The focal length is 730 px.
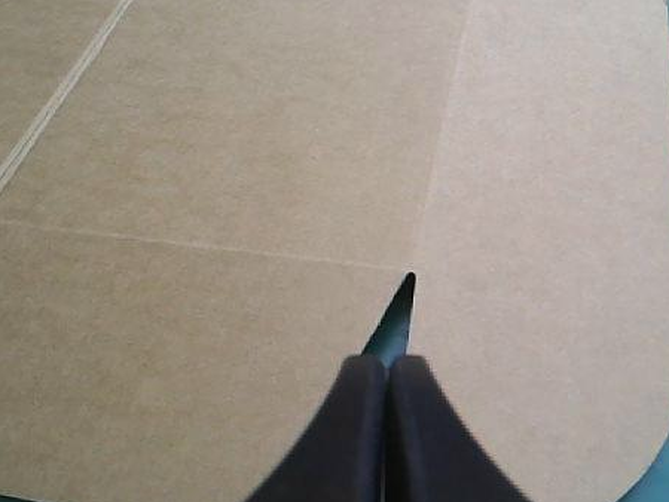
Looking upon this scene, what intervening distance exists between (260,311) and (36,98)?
0.537 feet

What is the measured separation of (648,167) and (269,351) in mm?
177

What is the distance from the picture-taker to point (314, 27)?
0.373 m

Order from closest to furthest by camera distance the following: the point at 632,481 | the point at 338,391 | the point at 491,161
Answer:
the point at 338,391
the point at 632,481
the point at 491,161

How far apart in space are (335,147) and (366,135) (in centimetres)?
1.5

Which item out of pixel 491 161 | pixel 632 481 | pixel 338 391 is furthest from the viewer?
pixel 491 161

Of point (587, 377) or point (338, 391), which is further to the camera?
point (587, 377)

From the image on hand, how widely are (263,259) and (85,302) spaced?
0.220 feet

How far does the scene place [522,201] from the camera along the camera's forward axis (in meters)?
0.299

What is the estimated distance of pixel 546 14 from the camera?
36.9 centimetres

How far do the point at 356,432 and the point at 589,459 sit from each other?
0.557 feet

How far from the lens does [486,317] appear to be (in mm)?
268

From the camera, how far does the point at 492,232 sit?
0.290 m

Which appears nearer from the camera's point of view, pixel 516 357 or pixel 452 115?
pixel 516 357

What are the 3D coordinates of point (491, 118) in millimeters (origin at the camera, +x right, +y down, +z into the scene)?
(71, -60, 327)

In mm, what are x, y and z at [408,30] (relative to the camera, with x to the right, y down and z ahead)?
(37, -112, 367)

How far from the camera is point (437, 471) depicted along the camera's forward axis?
0.085 m

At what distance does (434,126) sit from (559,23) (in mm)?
99

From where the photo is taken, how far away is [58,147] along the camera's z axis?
0.330 metres

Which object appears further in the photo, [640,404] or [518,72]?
[518,72]

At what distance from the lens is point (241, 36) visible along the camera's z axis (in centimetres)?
37.0

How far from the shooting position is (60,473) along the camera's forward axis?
245mm

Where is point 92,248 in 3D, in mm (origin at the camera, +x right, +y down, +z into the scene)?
(-95, -1, 297)
